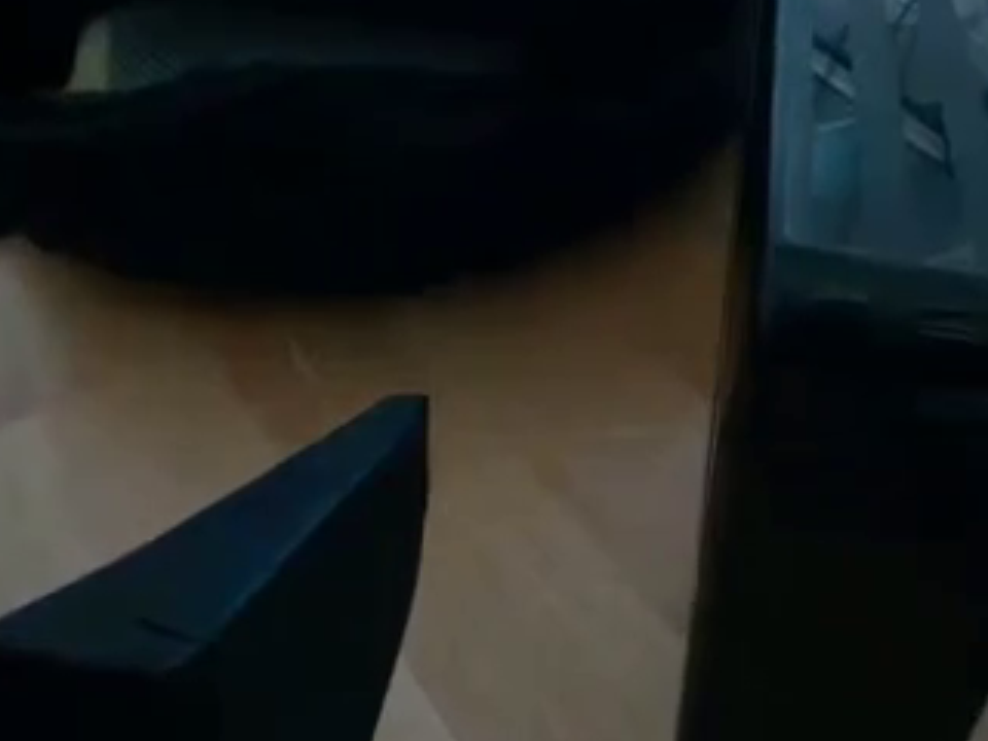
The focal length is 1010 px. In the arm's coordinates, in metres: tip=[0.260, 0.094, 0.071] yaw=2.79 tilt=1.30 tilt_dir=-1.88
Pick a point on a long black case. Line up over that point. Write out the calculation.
Long black case: at (896, 260)
Going straight down, the gripper lands at: (699, 606)
Offset right in the image ≈ 0.022 m
Offset up in the image ≈ 0.003 m
Image right, in the arm's axes = (cos(yaw), sin(yaw)) = (cos(2.79), sin(2.79)) = (-0.939, 0.344)
Image up, in the arm's axes = (-sin(yaw), cos(yaw)) = (-0.344, -0.939)
Move = offset right × image right + offset up × image up = 0.022 × (-0.939, 0.344) + 0.003 × (-0.344, -0.939) = (-0.022, 0.005) m
New position = tip + move = (0.260, 0.094) + (-0.022, 0.005) = (0.238, 0.099) m
Length of the move = √((-0.022)² + 0.005²) = 0.023 m
Lined up before the move (within 0.02 m)? 0.023 ≥ 0.02, so no
